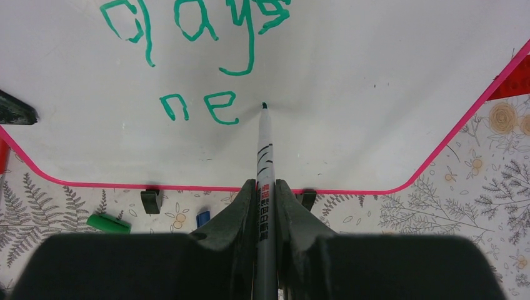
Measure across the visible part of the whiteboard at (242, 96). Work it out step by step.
True size ≈ 31.7 cm
Edges: (15, 96), (487, 96)
Apparent size = 487 - 15 = 472 px
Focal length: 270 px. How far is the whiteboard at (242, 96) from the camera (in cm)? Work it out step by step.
Depth = focal length × true size / apparent size = 270 × 31.7 / 472 = 18.1 cm
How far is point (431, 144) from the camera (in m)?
0.221
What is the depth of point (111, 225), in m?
0.265
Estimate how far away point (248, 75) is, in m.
0.169
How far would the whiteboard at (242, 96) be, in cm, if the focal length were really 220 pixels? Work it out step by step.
Depth = focal length × true size / apparent size = 220 × 31.7 / 472 = 14.8 cm
